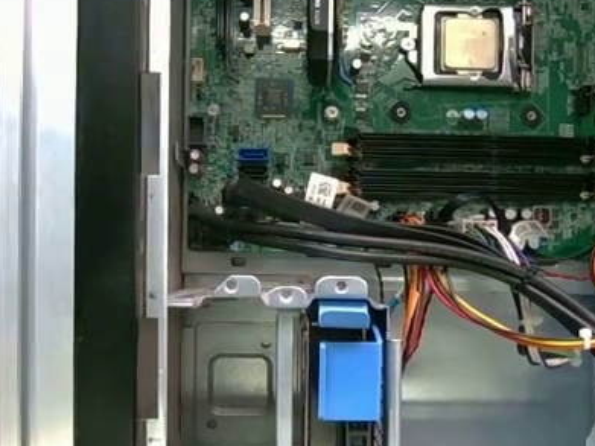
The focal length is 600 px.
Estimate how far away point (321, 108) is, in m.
0.338
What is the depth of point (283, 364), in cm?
20.3
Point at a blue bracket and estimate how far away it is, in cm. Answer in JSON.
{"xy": [350, 364], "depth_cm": 19.9}
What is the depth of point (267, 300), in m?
0.198
